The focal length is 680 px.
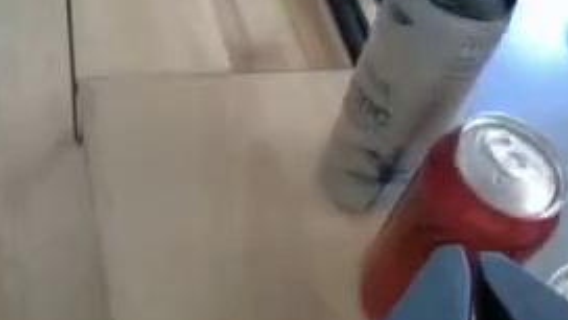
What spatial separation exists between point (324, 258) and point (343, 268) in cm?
1.2

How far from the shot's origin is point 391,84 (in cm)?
31.7

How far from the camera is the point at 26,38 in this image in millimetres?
491

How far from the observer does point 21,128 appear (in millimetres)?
447

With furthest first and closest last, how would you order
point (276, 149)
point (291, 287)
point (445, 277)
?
point (276, 149), point (291, 287), point (445, 277)

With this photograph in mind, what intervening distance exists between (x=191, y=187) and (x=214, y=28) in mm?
185

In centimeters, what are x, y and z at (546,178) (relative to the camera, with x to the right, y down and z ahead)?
(11.2, 0.8, 27.5)

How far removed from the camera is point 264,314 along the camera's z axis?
35.0 centimetres

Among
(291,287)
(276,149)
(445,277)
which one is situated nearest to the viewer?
(445,277)

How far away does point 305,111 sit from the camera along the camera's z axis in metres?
0.437

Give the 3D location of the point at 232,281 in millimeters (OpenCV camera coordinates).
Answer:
(-24, 62, 359)

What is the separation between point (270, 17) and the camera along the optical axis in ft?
1.814

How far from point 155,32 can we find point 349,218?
21.8 centimetres

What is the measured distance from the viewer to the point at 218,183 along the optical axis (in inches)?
15.47

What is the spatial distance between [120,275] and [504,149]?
0.195 meters

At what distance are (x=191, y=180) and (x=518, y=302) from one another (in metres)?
0.321

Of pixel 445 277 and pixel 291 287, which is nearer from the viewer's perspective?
pixel 445 277

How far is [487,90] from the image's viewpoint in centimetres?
185.1

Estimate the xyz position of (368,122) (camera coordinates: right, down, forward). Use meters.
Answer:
(0.044, -0.019, 0.342)

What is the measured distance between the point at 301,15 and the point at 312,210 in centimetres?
22.4

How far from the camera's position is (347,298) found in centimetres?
36.3

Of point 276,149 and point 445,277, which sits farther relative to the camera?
point 276,149

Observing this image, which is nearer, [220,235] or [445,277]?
[445,277]
